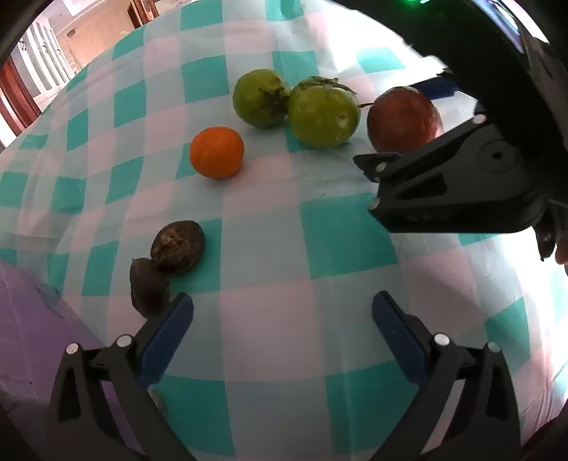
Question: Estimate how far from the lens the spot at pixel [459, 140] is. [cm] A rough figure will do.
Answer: The camera sees the spot at pixel [459, 140] at a depth of 6 centimetres.

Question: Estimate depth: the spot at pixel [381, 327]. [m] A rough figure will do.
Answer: The spot at pixel [381, 327] sits 0.10 metres from the camera.

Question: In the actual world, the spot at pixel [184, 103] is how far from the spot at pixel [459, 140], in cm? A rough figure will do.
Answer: Going straight from the spot at pixel [184, 103] to the spot at pixel [459, 140] covers 28 centimetres.

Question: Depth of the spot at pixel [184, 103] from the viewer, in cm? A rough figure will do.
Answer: Looking through the camera, the spot at pixel [184, 103] is about 21 centimetres away.

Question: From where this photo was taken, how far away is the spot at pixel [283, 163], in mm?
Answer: The spot at pixel [283, 163] appears at a camera distance of 181 millimetres.

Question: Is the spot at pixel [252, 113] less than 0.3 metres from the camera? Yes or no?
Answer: Yes.

